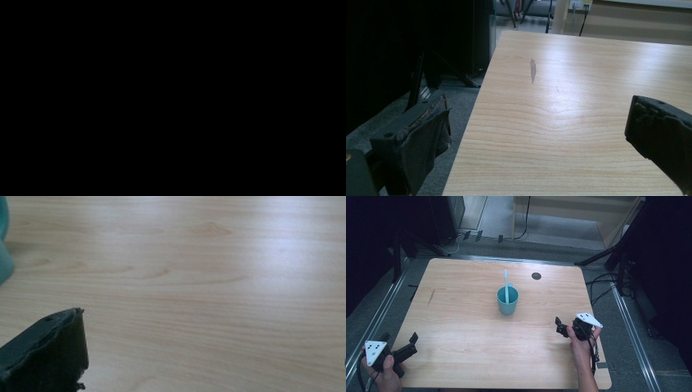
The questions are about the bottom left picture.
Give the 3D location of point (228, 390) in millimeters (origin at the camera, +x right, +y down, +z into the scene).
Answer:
(32, 55, 148)

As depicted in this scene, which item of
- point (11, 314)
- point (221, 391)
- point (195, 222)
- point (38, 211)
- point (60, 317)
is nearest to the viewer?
point (60, 317)

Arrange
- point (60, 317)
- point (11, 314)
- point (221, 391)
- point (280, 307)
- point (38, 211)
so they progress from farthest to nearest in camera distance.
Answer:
1. point (38, 211)
2. point (11, 314)
3. point (280, 307)
4. point (221, 391)
5. point (60, 317)

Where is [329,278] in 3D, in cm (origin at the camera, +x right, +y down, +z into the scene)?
(12.2, -1.2, 19.6)

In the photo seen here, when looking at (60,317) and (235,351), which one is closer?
(60,317)

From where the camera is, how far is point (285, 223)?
0.25 metres

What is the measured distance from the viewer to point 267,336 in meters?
0.17

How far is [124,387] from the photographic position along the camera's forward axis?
6.23 inches

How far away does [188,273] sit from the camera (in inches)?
8.74

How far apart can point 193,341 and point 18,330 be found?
0.425 feet

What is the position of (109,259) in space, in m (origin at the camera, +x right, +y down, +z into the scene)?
(-0.058, -0.031, 0.250)

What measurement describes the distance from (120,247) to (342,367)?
0.21m

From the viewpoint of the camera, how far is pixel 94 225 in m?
0.30

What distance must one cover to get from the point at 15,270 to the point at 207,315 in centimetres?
18.7

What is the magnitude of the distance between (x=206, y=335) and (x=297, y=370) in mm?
60

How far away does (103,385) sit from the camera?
16.2 centimetres

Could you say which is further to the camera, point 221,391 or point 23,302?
point 23,302

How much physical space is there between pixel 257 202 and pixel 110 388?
0.24 metres

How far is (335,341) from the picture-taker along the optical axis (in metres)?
0.16

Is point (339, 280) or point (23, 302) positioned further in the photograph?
point (23, 302)

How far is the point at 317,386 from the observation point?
141 millimetres

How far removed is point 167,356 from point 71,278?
0.12 metres

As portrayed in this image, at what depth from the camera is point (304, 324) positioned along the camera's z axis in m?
0.17
